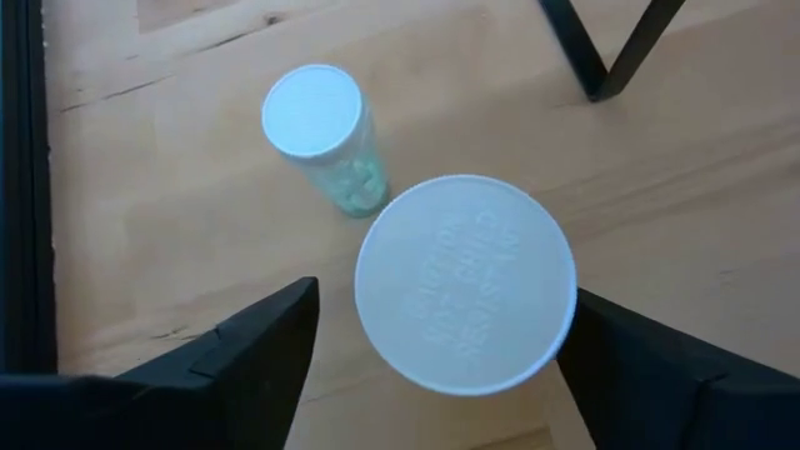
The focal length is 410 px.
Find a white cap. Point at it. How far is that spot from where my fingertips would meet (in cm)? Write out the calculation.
Where the fingertips would meet: pixel (440, 299), depth ≈ 11.0 cm
White cap: pixel (313, 108), depth ≈ 10.6 cm
Forward = object depth - fingertip depth = 10.6 - 11.0 = -0.4 cm
Right of the fingertips ≈ -3.4 cm
Down from the fingertips ≈ -5.1 cm
Distance = √(forward² + right² + down²) = √((-0.4)² + (-3.4)² + (-5.1)²) = 6.1 cm
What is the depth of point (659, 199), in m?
0.155
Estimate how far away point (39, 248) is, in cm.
17.1
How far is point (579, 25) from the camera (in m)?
0.176
